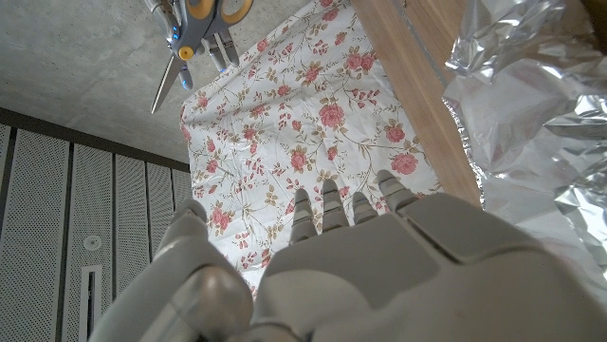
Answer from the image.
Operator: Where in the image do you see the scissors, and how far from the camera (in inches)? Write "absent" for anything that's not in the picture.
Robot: (194, 28), 9.3 inches
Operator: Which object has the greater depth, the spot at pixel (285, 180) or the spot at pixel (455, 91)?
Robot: the spot at pixel (285, 180)
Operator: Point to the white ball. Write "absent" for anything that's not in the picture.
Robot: absent
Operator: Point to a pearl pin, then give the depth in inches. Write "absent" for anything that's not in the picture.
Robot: absent
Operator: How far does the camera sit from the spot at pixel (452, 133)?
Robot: 14.8 inches
